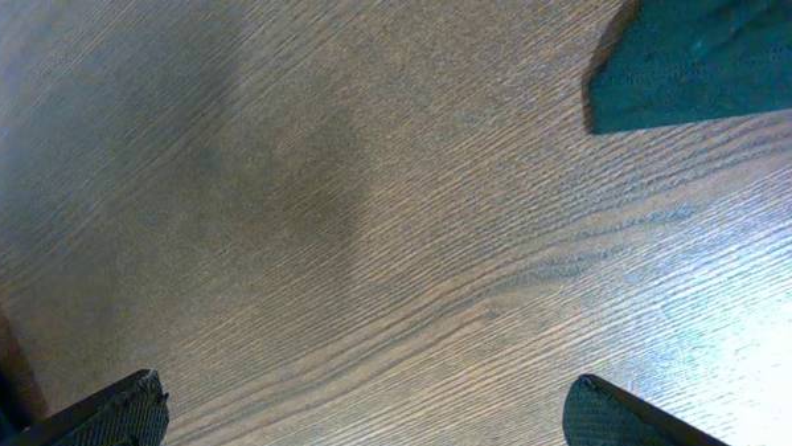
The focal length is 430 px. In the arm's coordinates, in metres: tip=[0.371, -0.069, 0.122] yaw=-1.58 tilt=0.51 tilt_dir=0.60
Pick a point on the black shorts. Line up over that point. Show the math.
Black shorts: at (700, 60)
Going straight down, the gripper lands at: (443, 300)
Gap right in the picture ~ 0.108 m
Gap up in the picture ~ 0.110 m
Picture right, in the arm's axes = (cos(yaw), sin(yaw)) = (cos(-1.58), sin(-1.58)) = (-0.009, -1.000)
Picture up, in the arm's axes = (-sin(yaw), cos(yaw)) = (1.000, -0.009)
Move = gap right * picture right + gap up * picture up = 0.108 * (-0.009, -1.000) + 0.110 * (1.000, -0.009) = (0.109, -0.109) m
Goal = tip + move = (0.371, -0.069) + (0.109, -0.109) = (0.480, -0.178) m
Distance to move = sqrt(0.109**2 + (-0.109)**2) = 0.154 m
Lined up to begin with (within 0.02 m)? 0.154 >= 0.02, so no
